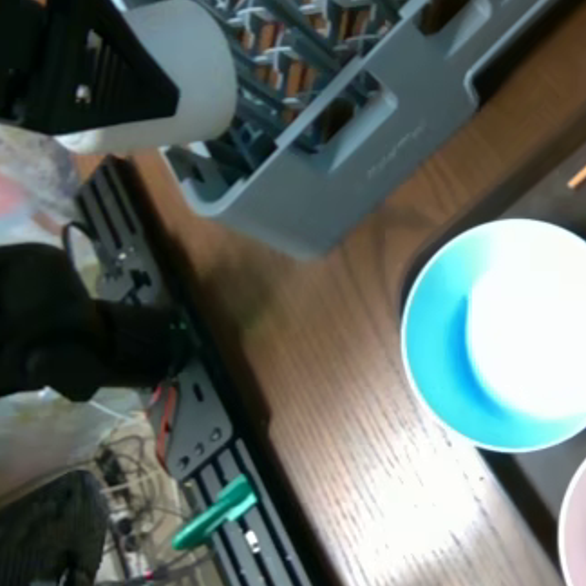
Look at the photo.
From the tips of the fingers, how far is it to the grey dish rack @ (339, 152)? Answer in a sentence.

Measured at the fingertips, my distance to the grey dish rack @ (339, 152) is 29.0 centimeters.

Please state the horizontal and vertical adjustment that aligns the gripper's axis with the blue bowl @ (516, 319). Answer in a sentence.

The in-plane displacement from the gripper axis to the blue bowl @ (516, 319) amounts to 7.8 centimeters right and 7.8 centimeters down.

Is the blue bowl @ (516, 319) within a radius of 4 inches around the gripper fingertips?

no

